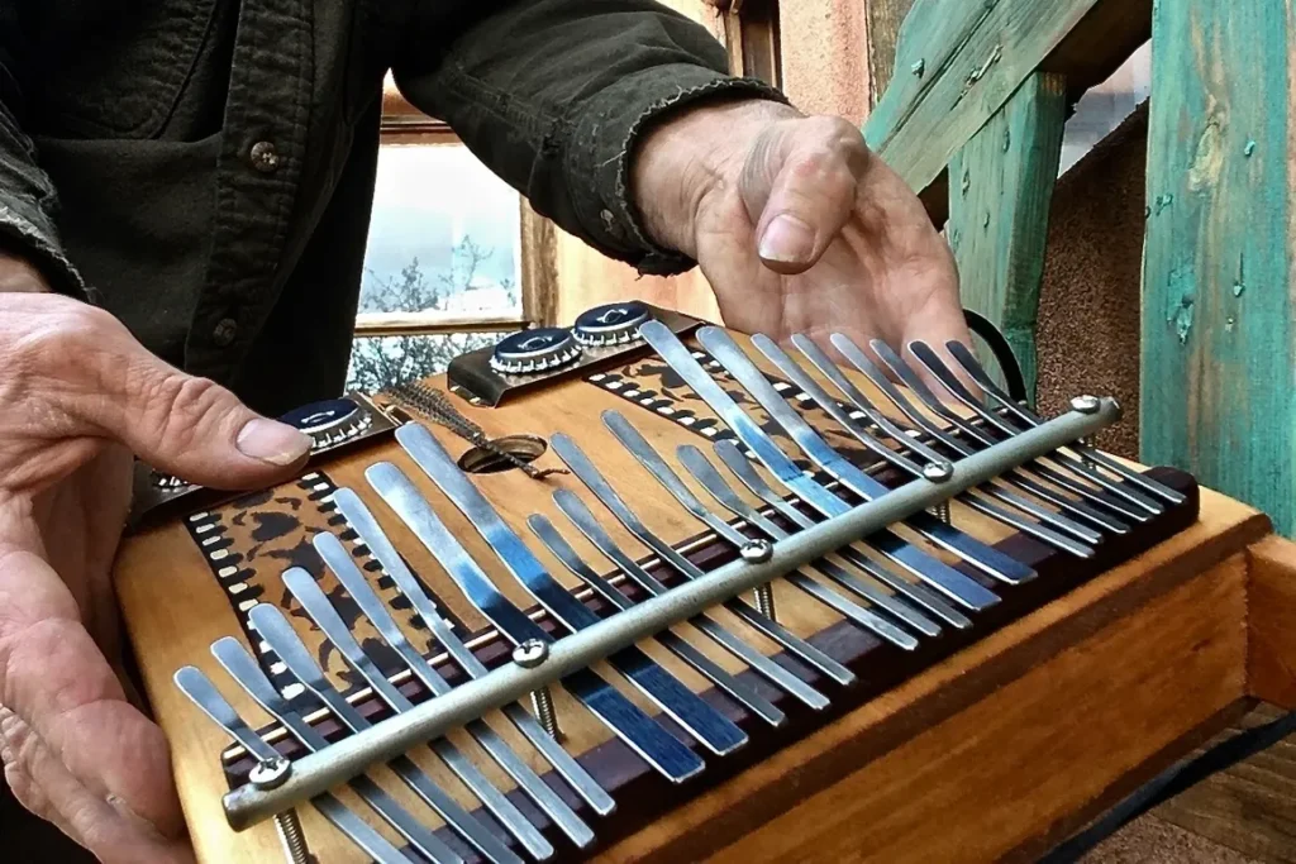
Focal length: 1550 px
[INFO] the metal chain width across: 7 mm.
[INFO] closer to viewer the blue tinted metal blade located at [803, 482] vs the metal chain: The blue tinted metal blade.
